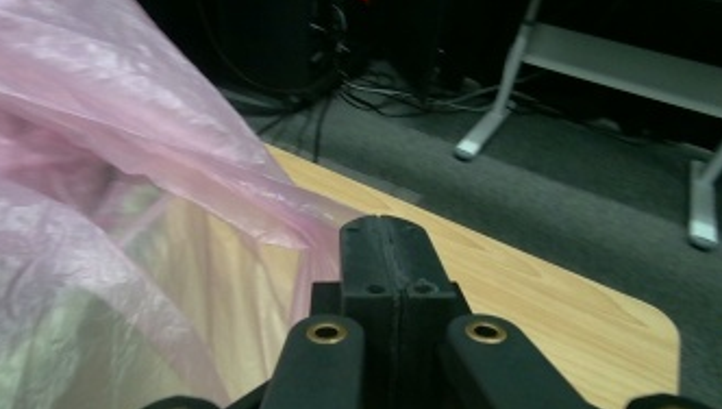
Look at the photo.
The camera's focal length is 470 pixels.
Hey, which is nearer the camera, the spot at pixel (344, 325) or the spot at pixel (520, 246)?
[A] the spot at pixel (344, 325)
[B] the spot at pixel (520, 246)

[A]

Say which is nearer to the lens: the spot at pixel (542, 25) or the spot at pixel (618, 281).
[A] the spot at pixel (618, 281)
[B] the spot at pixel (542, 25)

[A]

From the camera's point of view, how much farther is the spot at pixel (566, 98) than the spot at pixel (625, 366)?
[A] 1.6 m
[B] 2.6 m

[A]

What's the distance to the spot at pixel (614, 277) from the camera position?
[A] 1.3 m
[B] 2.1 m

[A]

